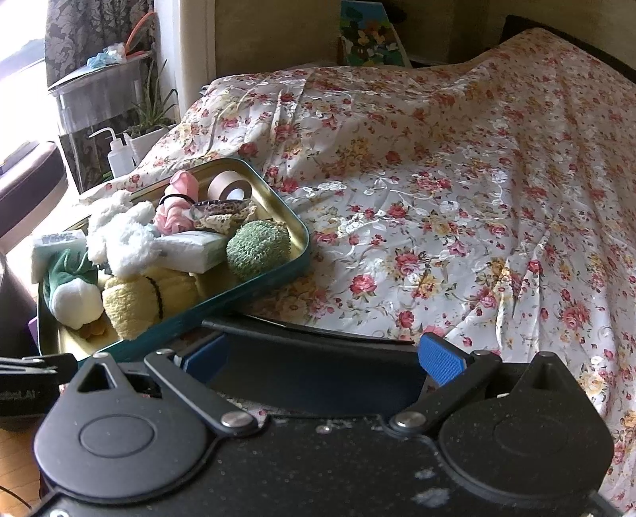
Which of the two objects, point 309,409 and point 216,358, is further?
point 309,409

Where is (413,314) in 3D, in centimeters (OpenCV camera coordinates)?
(8.2, 4.8, 26.3)

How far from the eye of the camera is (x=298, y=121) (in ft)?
1.185

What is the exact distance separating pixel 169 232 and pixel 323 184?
198mm

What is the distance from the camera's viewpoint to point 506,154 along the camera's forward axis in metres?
0.431

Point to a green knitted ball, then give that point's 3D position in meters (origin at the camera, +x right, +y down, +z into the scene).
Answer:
[258, 246], at (-0.058, -0.013, 0.250)

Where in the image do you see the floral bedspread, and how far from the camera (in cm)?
[457, 199], 35.8 cm

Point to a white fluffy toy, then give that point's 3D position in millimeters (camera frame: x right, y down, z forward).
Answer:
(122, 238), at (-166, -19, 201)

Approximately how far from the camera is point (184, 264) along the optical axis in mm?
225

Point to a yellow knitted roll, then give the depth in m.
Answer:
(134,302), 0.188 m

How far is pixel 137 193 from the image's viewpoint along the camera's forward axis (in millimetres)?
311

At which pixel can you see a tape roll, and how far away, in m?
(230, 187), 0.308 m

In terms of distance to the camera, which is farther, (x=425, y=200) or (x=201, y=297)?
(x=425, y=200)

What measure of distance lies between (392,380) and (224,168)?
1.075 ft

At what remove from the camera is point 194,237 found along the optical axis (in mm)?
240

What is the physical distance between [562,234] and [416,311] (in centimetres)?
27.7

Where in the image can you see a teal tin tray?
(296, 254)

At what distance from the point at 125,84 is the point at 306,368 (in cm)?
88.3

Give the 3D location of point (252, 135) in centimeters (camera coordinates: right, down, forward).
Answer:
(-9.7, -16.8, 36.1)

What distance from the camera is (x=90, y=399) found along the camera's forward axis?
49 millimetres

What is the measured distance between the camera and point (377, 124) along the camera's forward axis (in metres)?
0.387

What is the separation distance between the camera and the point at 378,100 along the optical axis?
1.363 feet
